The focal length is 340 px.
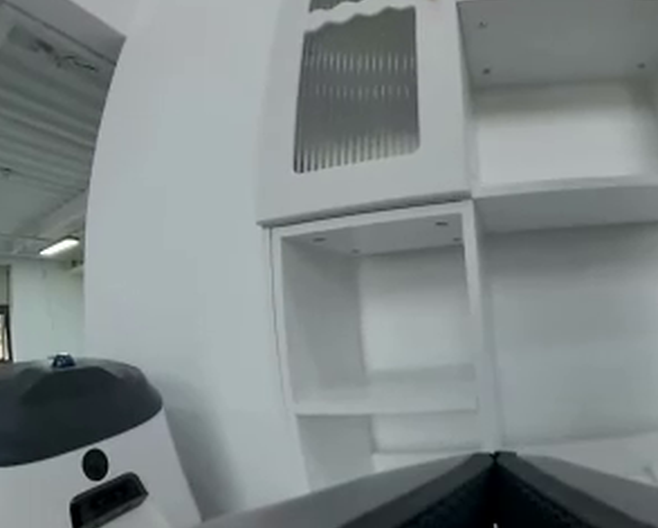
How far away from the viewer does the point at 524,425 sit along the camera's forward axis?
52.7 centimetres

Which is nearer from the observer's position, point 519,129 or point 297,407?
point 297,407

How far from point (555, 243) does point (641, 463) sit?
0.48 m

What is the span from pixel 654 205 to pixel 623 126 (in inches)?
9.62

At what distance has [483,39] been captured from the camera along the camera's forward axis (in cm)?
48.4

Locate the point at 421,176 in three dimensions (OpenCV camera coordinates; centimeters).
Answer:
(10.5, -10.8, 40.1)

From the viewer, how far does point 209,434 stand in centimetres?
88.3

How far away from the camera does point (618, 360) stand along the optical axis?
0.45m

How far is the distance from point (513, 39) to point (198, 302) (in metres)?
0.89

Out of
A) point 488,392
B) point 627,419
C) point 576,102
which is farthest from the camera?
point 576,102

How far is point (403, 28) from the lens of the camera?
444 mm

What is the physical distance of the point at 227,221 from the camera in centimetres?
88.7

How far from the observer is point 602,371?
1.517 feet

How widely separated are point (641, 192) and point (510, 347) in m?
0.37

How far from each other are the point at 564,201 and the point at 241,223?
70.8 cm

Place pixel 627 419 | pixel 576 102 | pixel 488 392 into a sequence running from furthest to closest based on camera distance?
pixel 576 102, pixel 627 419, pixel 488 392

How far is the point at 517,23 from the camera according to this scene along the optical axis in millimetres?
429

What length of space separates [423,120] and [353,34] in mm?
201

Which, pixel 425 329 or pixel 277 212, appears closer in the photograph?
pixel 277 212

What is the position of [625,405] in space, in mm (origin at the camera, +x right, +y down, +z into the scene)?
(525, 273, 431)

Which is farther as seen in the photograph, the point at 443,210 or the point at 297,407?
the point at 297,407

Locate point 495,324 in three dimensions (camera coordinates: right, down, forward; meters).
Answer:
(0.301, 0.114, 0.575)

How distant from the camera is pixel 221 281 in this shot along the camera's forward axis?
0.88m
